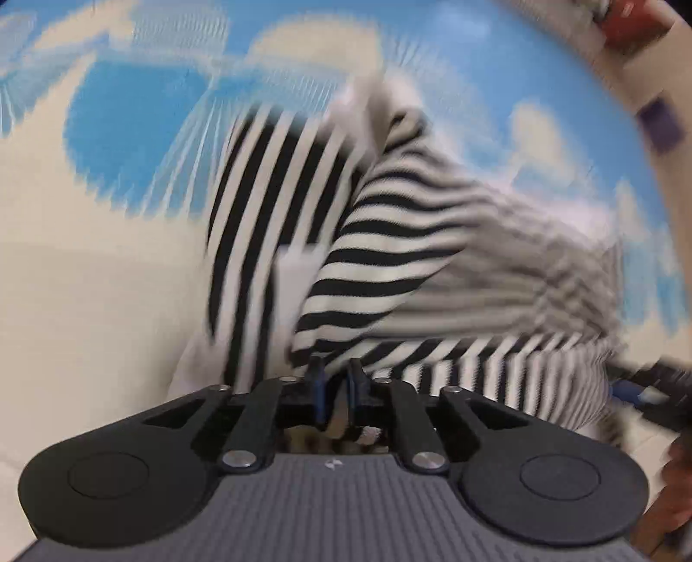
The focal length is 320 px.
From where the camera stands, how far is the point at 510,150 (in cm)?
29.4

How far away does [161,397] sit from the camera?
14.9 centimetres

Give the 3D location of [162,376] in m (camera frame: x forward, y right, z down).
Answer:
(0.152, -0.095, 0.048)

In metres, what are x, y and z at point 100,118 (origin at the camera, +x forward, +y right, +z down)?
(0.164, -0.176, -0.125)

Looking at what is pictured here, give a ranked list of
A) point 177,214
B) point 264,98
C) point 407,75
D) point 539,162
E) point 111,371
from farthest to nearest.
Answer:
point 539,162, point 407,75, point 264,98, point 177,214, point 111,371

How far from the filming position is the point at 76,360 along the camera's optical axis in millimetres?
135

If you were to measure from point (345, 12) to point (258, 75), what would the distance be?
17.8 cm

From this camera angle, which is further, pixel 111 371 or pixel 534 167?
pixel 534 167

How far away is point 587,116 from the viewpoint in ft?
1.46

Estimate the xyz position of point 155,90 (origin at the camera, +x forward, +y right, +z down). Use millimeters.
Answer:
(183, -140, -151)

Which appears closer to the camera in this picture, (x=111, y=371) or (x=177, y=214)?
(x=111, y=371)

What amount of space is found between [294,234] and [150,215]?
0.296ft

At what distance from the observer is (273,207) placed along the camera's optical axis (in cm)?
19.0

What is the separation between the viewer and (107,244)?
0.507 ft

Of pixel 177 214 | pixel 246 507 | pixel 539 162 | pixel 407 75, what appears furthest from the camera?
pixel 539 162

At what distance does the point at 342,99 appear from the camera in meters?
0.23

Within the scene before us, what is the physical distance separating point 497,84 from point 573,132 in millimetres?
186

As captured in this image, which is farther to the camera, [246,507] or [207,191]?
[207,191]

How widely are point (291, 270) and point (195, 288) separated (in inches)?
2.21

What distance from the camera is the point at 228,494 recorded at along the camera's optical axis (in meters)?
0.05

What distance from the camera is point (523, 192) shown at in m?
0.28

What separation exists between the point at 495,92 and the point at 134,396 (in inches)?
18.60

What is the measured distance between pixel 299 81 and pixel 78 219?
195 mm
